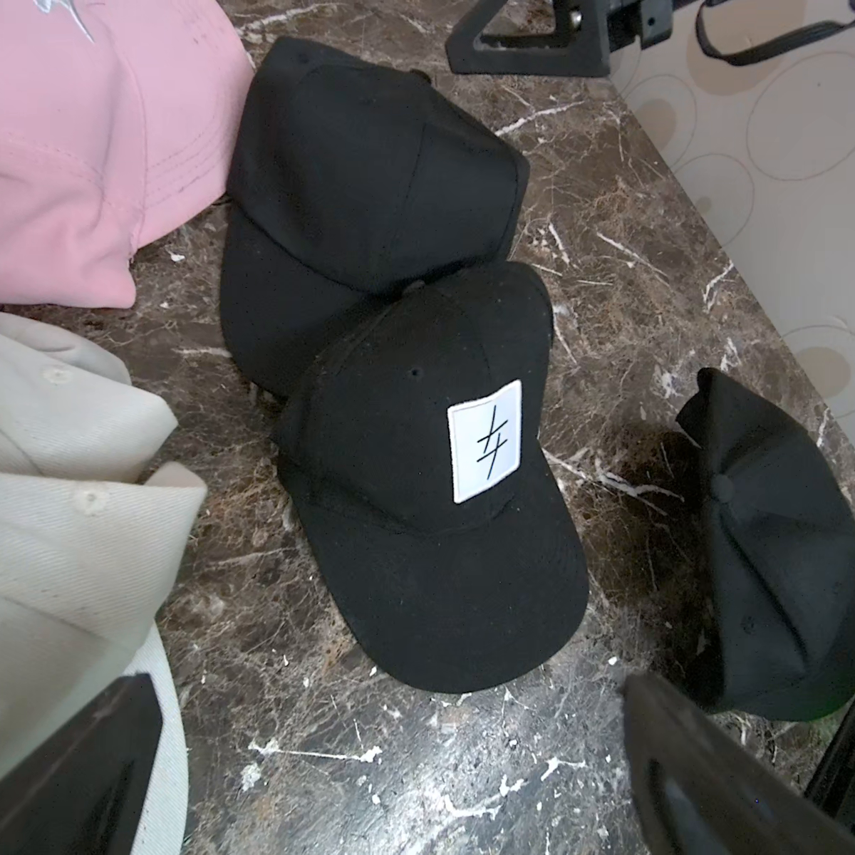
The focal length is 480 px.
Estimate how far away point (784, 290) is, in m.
0.546
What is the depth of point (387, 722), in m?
0.239
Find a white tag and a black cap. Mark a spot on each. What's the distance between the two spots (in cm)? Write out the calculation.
White tag: at (484, 422), depth ≈ 23.9 cm
Black cap: at (413, 470), depth ≈ 23.0 cm
Offset across the image ≈ 4.2 cm
Depth offset = 23.9 − 23.0 = 0.9 cm
Straight-line distance = √(offset across the image² + depth offset²) = √(4.2² + 0.9²) = 4.3 cm
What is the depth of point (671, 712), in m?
0.080
